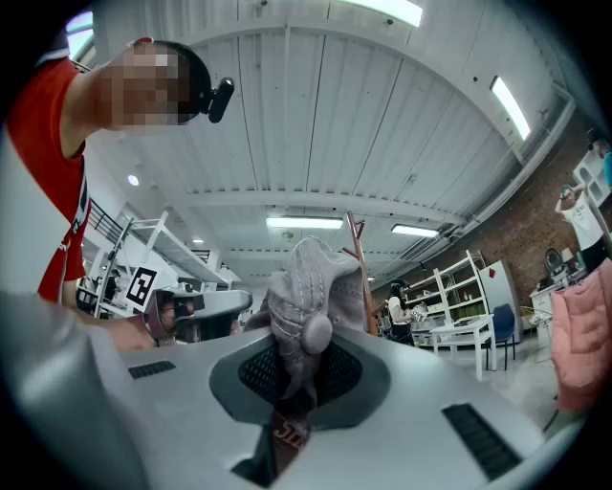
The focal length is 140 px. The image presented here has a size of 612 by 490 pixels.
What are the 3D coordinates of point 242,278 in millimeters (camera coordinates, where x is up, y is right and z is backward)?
(-1075, -2157, -4434)

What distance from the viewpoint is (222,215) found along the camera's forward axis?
2359mm

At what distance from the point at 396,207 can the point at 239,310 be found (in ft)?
8.944

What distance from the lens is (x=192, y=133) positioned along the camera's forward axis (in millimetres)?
1141

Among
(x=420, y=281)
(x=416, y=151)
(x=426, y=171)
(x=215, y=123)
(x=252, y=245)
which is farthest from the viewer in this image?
(x=420, y=281)

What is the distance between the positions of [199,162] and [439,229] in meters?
4.909

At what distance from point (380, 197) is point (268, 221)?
1849 millimetres

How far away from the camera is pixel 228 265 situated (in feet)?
12.332

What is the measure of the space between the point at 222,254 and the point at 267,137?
2699 millimetres

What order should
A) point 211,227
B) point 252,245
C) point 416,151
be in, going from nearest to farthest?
point 416,151, point 211,227, point 252,245

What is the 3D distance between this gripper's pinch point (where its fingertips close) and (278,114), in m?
1.765

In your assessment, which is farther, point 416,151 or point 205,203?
point 205,203

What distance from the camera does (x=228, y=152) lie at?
144.5 centimetres

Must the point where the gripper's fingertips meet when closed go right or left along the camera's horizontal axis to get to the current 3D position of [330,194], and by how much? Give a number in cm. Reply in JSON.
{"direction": "right", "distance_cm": 34.9}

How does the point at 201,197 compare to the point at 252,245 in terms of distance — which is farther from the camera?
the point at 252,245

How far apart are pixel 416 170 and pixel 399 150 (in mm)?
498

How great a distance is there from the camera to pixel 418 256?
3.707 m

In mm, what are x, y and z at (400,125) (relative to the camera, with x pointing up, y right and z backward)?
(1380, 1055, -1189)

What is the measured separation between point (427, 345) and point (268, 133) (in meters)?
4.874

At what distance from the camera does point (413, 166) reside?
162.3 cm

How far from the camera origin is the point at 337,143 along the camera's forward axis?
1443mm

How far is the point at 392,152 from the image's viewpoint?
149.7 cm

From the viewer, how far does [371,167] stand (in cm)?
171.9

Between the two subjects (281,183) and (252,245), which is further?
(252,245)

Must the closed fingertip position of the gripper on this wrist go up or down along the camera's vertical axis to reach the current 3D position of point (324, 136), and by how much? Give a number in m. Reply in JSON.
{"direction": "up", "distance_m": 1.284}

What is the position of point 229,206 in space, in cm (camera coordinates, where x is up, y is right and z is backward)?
(67.2, -130.6, -219.3)

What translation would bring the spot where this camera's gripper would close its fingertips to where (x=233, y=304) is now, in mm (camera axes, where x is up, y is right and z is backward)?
(-24, -90, -63)
